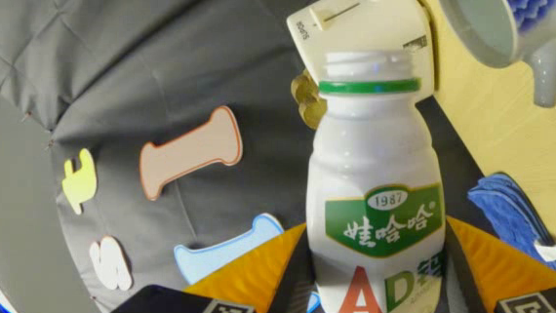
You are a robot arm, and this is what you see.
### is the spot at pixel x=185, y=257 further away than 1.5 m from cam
no

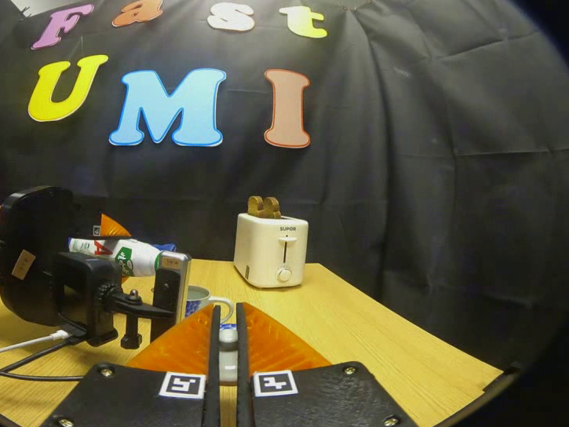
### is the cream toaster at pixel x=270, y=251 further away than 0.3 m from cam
yes

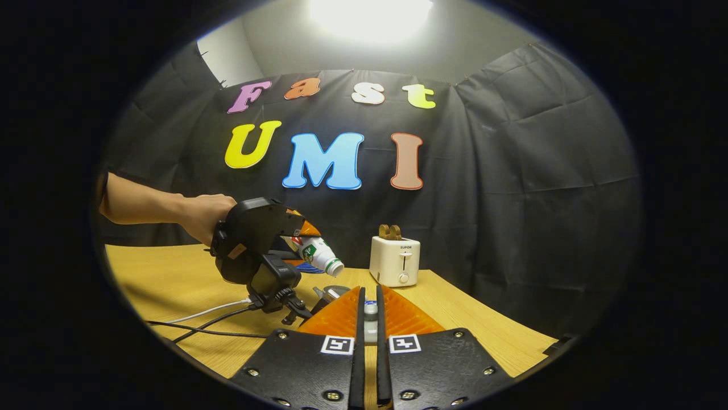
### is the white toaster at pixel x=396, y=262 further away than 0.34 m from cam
yes

